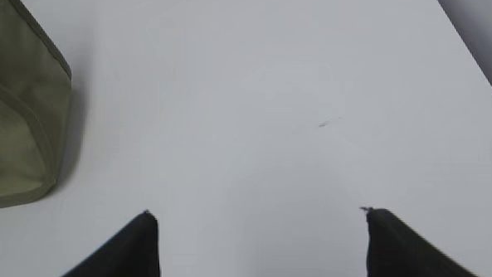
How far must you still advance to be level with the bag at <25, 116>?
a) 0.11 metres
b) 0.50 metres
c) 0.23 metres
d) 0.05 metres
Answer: c
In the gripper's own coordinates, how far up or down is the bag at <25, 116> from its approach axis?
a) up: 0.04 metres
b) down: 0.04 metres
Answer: b
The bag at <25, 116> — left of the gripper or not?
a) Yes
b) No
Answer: a
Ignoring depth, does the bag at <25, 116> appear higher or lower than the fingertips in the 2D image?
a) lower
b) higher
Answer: b
